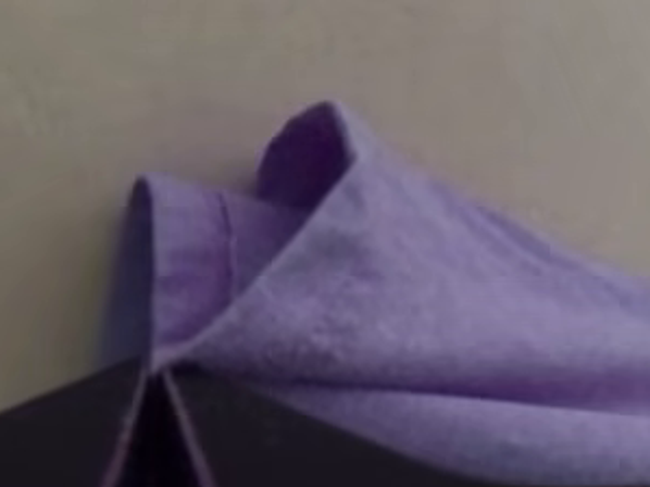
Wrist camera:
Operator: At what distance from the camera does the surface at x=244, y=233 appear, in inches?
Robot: The depth is 7.2 inches.
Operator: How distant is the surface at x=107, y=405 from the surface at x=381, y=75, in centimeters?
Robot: My estimate is 15.9 centimeters.
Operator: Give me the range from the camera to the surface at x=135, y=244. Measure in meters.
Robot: Approximately 0.180 meters.
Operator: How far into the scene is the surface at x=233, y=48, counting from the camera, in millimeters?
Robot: Roughly 197 millimeters.
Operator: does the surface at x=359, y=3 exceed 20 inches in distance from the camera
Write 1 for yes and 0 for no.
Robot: 0
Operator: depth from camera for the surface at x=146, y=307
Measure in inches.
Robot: Roughly 7.0 inches.
